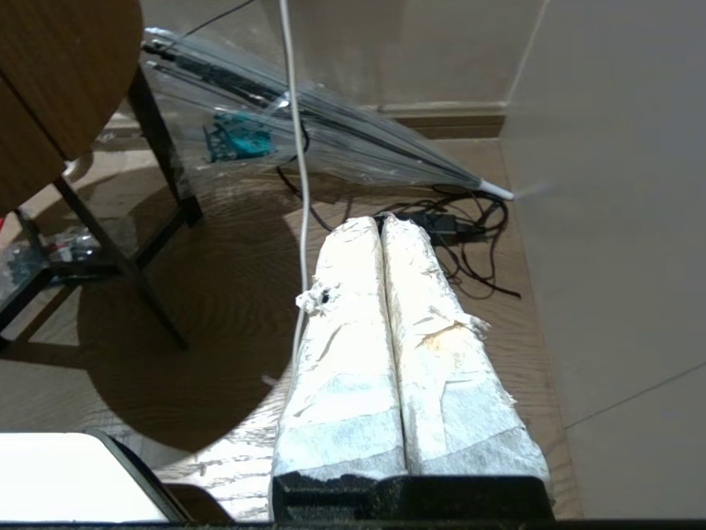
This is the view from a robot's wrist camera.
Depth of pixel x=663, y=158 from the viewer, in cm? 41.2 cm
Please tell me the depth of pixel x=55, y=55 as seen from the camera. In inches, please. 11.5 in
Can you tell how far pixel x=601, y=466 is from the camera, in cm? 56.9 cm
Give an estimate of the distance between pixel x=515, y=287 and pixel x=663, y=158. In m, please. 0.397 m
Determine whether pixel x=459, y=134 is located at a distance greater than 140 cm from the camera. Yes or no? no
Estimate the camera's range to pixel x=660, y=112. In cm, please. 41.1 cm
